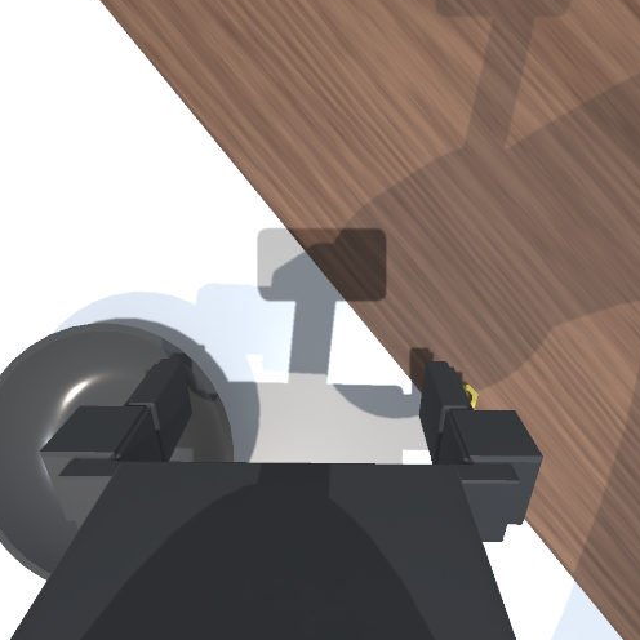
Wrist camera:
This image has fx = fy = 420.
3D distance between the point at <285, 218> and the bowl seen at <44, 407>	12.5cm
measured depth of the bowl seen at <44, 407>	17.5cm
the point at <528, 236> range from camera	17.2cm
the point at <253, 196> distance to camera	18.0cm
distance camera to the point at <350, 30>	18.3cm
